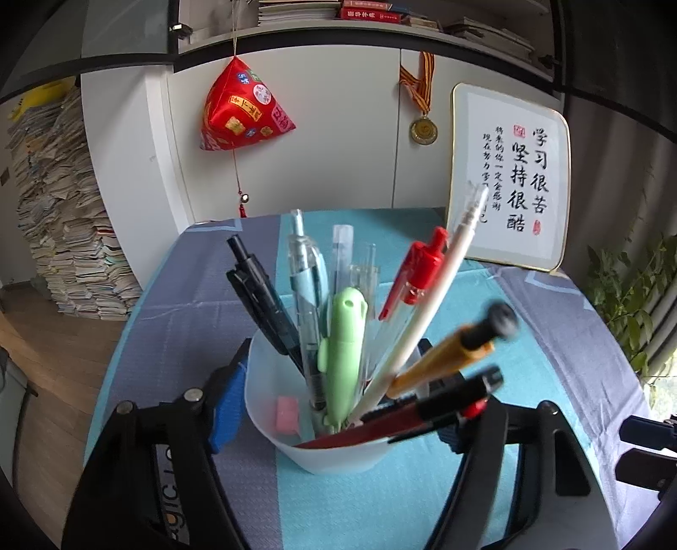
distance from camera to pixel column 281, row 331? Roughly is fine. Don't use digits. ten centimetres
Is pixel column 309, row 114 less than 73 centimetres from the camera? yep
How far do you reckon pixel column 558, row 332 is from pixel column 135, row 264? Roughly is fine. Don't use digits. ninety-three centimetres
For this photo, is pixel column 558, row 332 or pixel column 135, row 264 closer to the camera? pixel column 558, row 332
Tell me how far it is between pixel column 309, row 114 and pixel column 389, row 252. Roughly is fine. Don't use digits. thirty-seven centimetres
